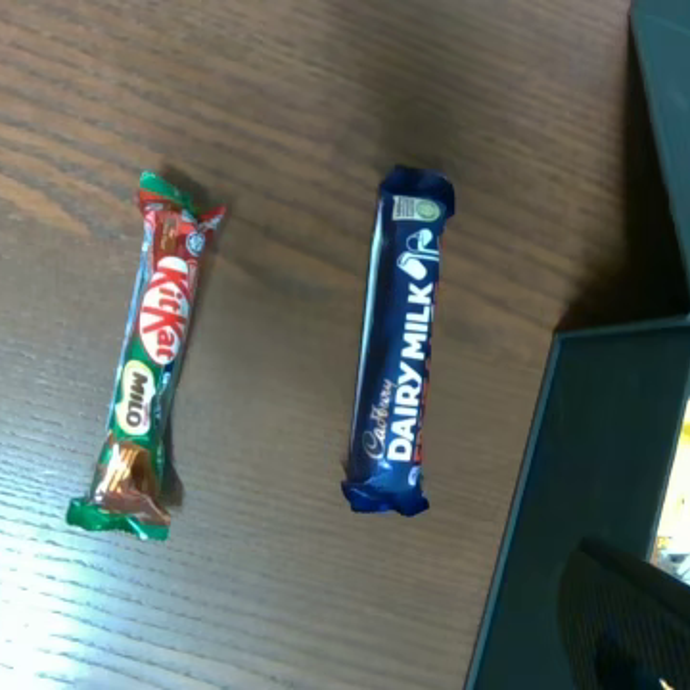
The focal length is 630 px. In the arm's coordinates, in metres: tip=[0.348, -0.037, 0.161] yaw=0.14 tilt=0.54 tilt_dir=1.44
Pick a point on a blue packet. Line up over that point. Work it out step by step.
Blue packet: at (384, 489)
Going straight down, the gripper lands at: (198, 451)
Error right in the picture ≈ 0.075 m
Error up in the picture ≈ -0.015 m
Picture right, in the arm's axes = (cos(yaw), sin(yaw)) = (cos(0.14), sin(0.14)) = (0.990, 0.140)
Picture up, in the arm's axes = (-sin(yaw), cos(yaw)) = (-0.140, 0.990)
Move = error right × picture right + error up × picture up = 0.075 × (0.990, 0.140) + (-0.015) × (-0.140, 0.990) = (0.076, -0.004) m
New position = tip + move = (0.348, -0.037) + (0.076, -0.004) = (0.424, -0.041) m
Distance to move = √(0.076² + (-0.004)²) = 0.076 m
Lined up to begin with (within 0.02 m)? 0.076 ≥ 0.02, so no
